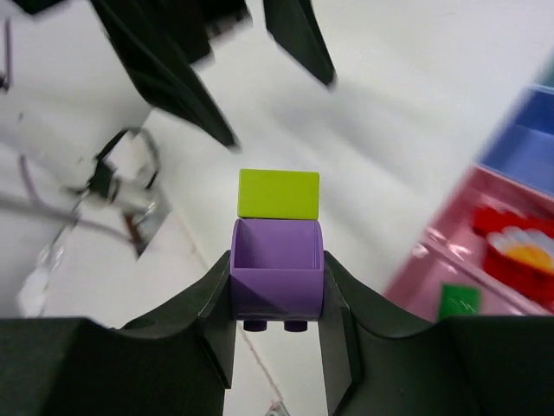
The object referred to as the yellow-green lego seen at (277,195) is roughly 3.1 centimeters long.
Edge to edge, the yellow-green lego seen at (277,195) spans 1.9 centimeters.
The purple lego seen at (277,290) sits 11.6 centimeters from the camera.
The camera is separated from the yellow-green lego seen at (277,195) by 13.3 centimeters.
